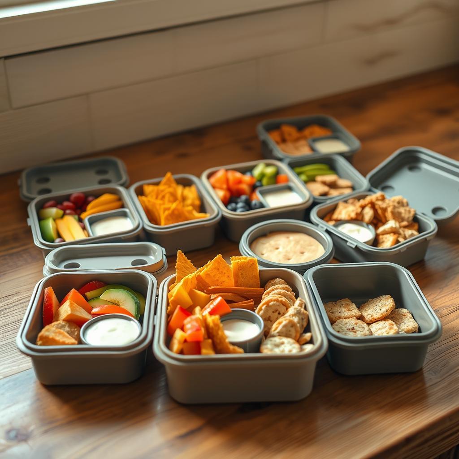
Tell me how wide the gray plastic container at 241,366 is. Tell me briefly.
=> 14.4 cm or so.
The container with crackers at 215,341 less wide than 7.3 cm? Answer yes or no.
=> no
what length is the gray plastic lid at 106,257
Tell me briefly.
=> Approximately 12.7 cm.
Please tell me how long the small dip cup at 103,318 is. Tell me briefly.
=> My estimate is 5.7 cm.
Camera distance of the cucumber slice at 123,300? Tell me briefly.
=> Maybe 89.3 cm.
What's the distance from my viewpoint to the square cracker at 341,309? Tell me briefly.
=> Around 90.0 cm.
